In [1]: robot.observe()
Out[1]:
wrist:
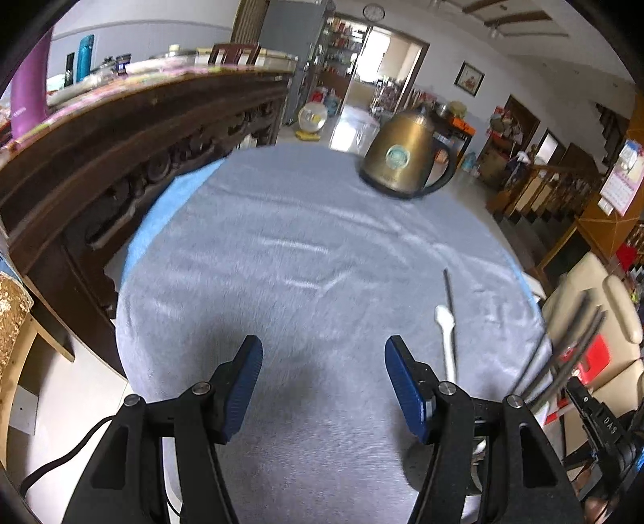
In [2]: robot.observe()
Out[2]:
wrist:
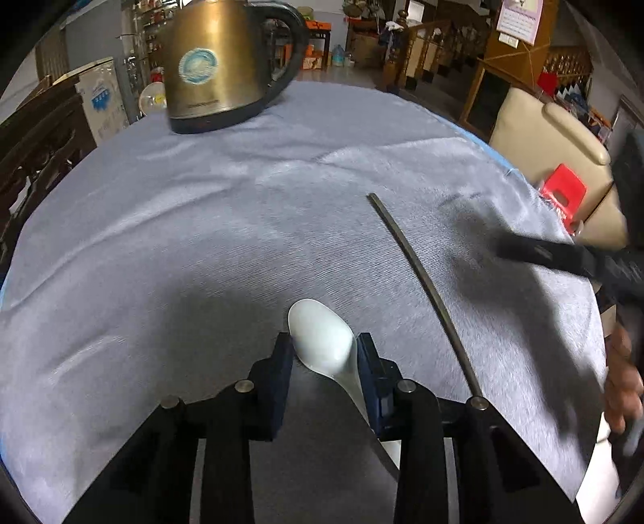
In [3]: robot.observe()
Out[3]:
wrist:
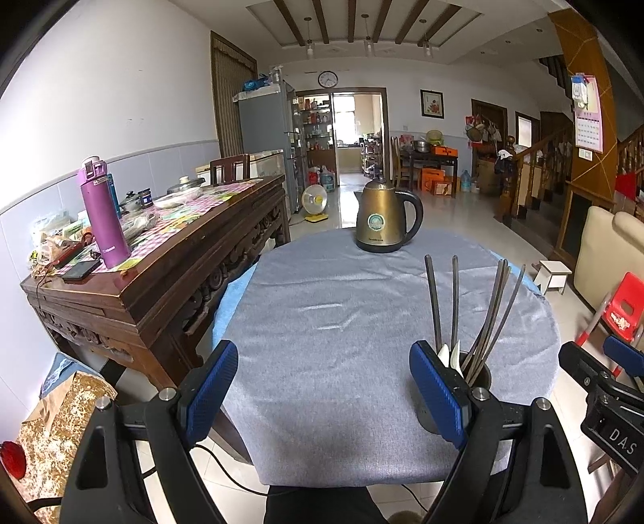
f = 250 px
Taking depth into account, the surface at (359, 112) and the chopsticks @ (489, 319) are 201.1 in apart.
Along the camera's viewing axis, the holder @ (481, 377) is 9.8 in out.
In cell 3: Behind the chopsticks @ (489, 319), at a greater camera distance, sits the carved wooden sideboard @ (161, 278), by 5.0 in.
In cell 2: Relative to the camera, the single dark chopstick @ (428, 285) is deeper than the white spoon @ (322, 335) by 1.5 in.
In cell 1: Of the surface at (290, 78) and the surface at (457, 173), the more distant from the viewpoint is the surface at (457, 173).
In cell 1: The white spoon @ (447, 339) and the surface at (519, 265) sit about 103.1 in from each other.
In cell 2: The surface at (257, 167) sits 8.7 in from the camera.
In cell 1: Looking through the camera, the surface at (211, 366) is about 8.5 in away.
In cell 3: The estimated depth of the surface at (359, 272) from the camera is 26.1 in.
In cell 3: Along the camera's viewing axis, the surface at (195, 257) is 19.2 in out.
